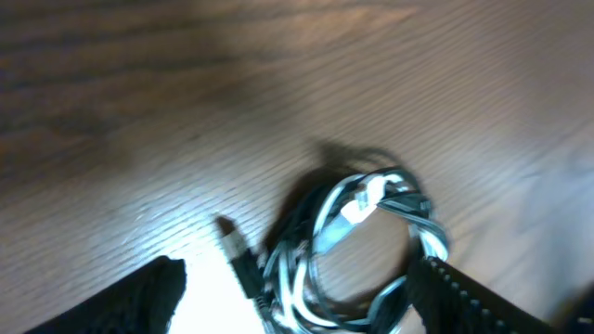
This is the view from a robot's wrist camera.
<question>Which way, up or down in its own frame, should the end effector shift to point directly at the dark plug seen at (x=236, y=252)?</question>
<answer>down</answer>
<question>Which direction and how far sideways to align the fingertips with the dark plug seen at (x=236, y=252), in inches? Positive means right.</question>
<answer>-1.3</answer>
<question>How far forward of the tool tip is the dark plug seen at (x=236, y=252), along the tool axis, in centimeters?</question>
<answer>5.2</answer>
